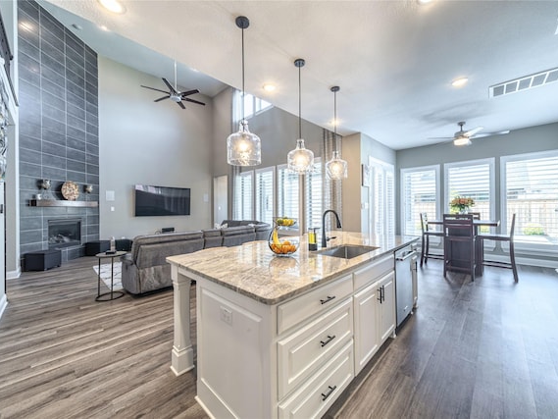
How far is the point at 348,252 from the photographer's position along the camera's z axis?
2608 mm

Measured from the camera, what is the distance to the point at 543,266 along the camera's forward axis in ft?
15.6

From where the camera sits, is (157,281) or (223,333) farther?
(157,281)

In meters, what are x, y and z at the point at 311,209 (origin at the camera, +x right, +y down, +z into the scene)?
(0.77, 0.00, 5.82)

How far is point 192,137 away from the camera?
8350 mm

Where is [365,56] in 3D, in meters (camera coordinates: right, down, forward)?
(0.90, -1.60, 2.54)

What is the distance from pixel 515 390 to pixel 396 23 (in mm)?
2939

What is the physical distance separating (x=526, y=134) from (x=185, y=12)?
6422mm

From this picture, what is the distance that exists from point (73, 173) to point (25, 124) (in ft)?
4.15

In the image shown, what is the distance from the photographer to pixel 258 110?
282 inches

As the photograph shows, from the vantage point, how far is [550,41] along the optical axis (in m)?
2.29

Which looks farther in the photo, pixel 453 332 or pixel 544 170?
pixel 544 170

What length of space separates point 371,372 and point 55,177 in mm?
6946

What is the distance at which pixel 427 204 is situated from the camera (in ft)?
20.2

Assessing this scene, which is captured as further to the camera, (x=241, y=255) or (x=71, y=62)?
(x=71, y=62)

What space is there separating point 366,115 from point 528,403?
385 centimetres

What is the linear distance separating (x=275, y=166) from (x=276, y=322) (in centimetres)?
568

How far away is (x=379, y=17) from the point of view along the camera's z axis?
2010 millimetres

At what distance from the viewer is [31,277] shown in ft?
14.0

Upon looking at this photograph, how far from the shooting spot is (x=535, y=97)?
139 inches

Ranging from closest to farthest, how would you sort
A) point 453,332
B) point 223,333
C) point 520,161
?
point 223,333
point 453,332
point 520,161

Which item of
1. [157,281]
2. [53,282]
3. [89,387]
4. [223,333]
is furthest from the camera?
[53,282]

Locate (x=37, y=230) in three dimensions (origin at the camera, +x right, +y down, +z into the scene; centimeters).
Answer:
(-498, 43, 501)
